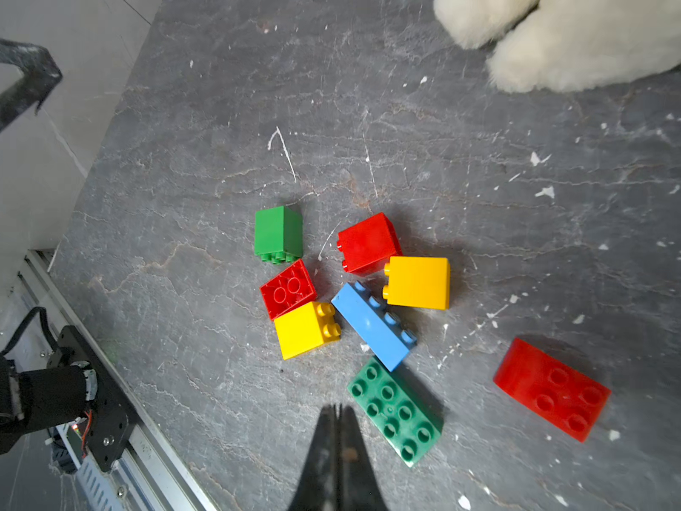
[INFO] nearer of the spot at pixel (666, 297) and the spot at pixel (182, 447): the spot at pixel (666, 297)
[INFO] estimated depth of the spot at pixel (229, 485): 26.5cm
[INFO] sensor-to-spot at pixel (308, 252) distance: 27.0cm
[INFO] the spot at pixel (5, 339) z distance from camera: 47.8cm
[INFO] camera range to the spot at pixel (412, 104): 25.0cm
